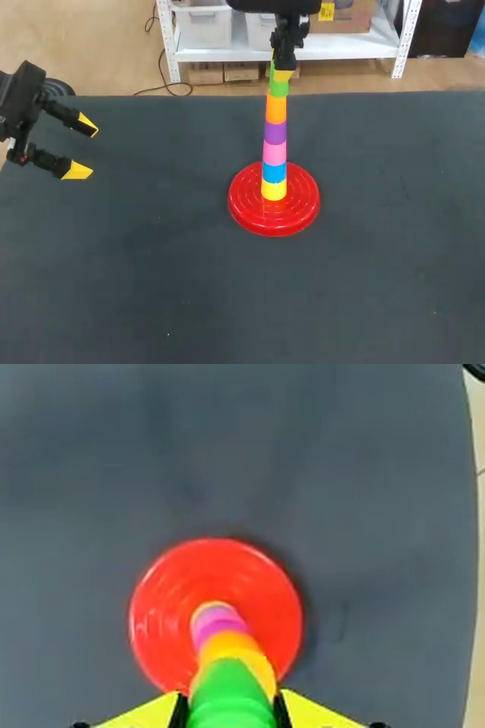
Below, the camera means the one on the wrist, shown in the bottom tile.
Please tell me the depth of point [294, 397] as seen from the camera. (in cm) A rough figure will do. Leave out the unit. 42
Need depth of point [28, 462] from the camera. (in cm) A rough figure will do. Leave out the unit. 39
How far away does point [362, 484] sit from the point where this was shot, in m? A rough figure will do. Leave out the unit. 0.41
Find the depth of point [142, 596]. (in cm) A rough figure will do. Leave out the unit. 36
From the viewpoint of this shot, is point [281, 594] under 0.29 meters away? no
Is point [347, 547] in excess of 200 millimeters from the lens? yes
